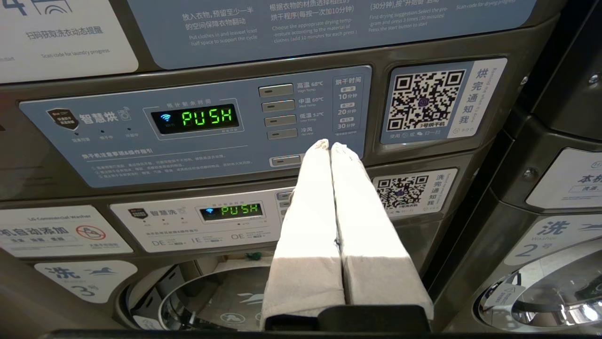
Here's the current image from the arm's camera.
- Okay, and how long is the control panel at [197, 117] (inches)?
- 10.9 inches end to end.
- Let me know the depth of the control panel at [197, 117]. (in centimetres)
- That's 26.1 centimetres.
